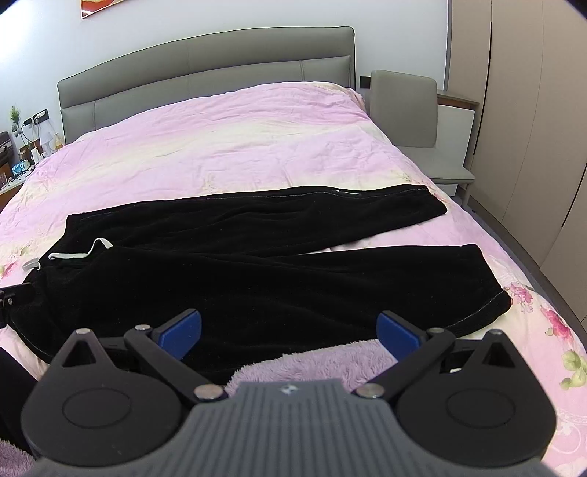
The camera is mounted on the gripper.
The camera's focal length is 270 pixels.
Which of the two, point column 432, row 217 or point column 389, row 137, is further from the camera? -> point column 389, row 137
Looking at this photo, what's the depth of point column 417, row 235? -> roughly 46.1 cm
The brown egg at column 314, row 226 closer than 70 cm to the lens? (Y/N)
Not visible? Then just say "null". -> null
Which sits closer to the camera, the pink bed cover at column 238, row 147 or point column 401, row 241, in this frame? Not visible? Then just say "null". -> point column 401, row 241
